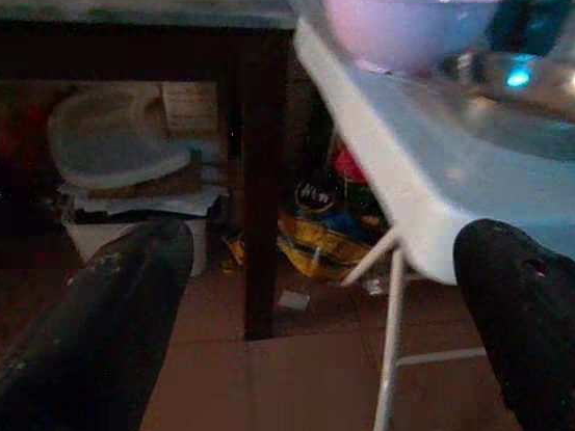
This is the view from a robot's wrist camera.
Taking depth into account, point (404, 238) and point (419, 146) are 5.7 centimetres apart.
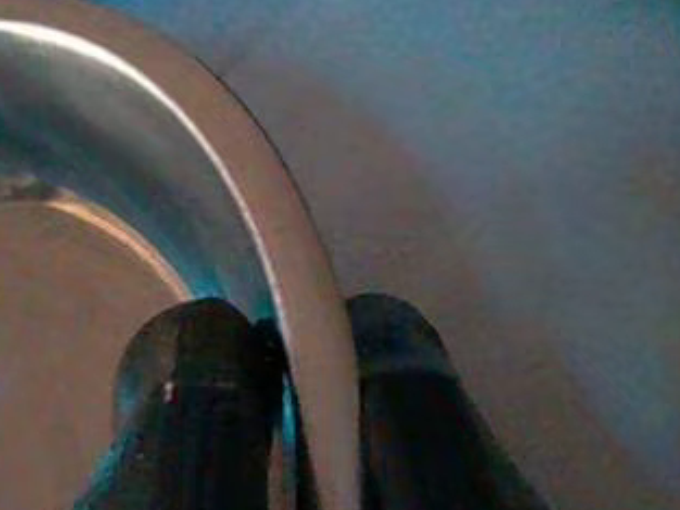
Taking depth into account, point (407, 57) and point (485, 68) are 1.3 centimetres apart.
